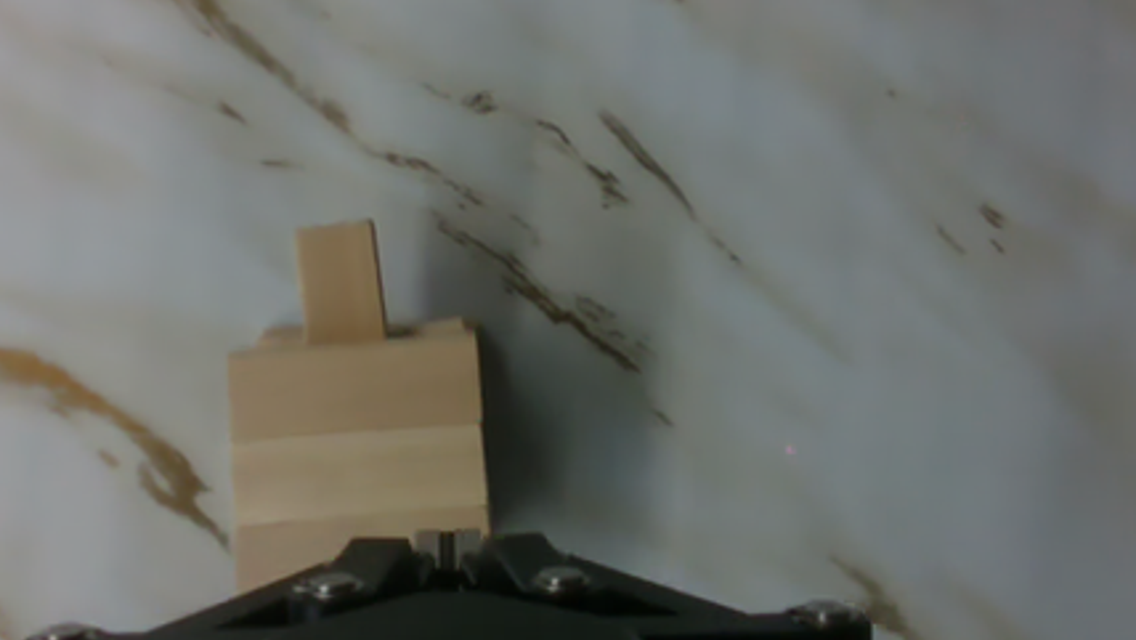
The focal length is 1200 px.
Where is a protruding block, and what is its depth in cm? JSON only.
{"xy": [341, 280], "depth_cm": 36.8}
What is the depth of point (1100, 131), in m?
0.425
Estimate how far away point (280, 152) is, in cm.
42.5
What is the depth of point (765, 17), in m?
0.425
